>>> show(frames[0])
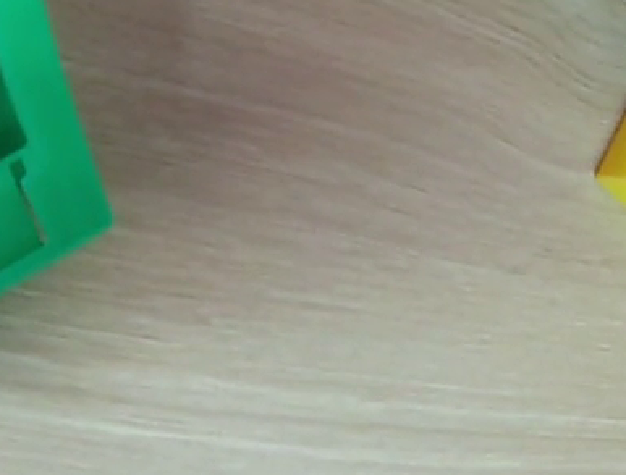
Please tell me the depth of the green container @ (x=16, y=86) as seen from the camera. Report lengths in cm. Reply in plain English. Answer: The green container @ (x=16, y=86) lies at roughly 11 cm from the camera.
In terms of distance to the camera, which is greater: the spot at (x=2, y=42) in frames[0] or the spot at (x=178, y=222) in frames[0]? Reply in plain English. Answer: Between the spot at (x=178, y=222) in frames[0] and the spot at (x=2, y=42) in frames[0], the one that lies farther from the camera is the spot at (x=178, y=222) in frames[0].
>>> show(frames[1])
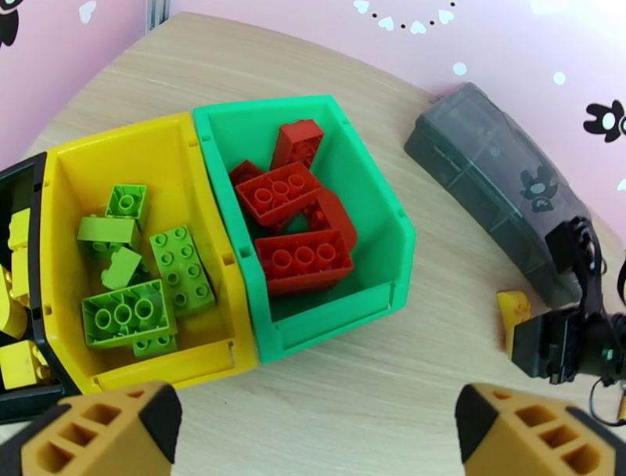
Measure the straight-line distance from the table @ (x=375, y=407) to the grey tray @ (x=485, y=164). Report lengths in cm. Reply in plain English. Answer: The vector from the table @ (x=375, y=407) to the grey tray @ (x=485, y=164) has a length of 27 cm.
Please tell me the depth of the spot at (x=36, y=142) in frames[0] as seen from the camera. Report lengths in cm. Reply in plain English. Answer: The camera depth at the spot at (x=36, y=142) in frames[0] is 12 cm.
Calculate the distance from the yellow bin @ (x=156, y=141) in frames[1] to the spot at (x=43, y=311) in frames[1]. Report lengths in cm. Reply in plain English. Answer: From the yellow bin @ (x=156, y=141) in frames[1] to the spot at (x=43, y=311) in frames[1] it is 15 cm.
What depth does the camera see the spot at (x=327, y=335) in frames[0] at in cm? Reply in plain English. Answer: The spot at (x=327, y=335) in frames[0] is at a depth of 18 cm.
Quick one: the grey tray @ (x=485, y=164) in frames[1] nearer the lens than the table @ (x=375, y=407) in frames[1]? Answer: Nope.
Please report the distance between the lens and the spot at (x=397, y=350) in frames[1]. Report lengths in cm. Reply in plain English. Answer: In camera coordinates, the spot at (x=397, y=350) in frames[1] has a depth of 26 cm.
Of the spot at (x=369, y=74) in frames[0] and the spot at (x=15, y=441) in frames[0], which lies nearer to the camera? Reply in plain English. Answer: Between the spot at (x=369, y=74) in frames[0] and the spot at (x=15, y=441) in frames[0], the one more in the foreground is the spot at (x=15, y=441) in frames[0].
